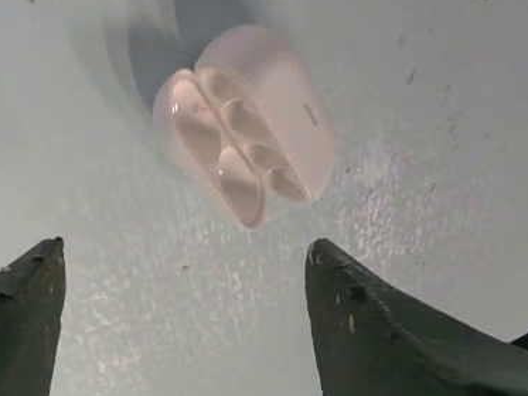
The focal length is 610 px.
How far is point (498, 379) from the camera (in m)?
0.06
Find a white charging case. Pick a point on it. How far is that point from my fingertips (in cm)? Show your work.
Where the fingertips would meet: pixel (184, 254), depth ≈ 14.9 cm
White charging case: pixel (242, 126), depth ≈ 19.2 cm
Forward = object depth − fingertip depth = 19.2 − 14.9 = 4.3 cm
Right of the fingertips ≈ 1.8 cm
Down from the fingertips ≈ -3.5 cm
Total distance = √(forward² + right² + down²) = √(4.3² + 1.8² + (-3.5)²) = 5.8 cm
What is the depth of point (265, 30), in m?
0.18
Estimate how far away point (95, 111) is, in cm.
18.2
